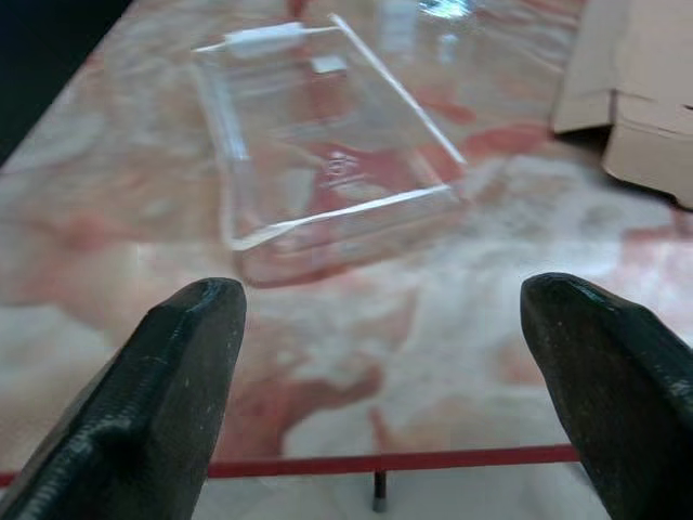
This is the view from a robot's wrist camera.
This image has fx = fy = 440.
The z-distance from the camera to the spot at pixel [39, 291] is 16.4 centimeters.
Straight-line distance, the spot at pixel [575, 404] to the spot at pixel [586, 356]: 1.0 centimeters.
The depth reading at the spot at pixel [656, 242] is 17.9 centimeters.
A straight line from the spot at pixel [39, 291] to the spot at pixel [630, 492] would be 18.8 centimeters long.
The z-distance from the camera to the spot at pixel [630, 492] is 6.5 centimeters.
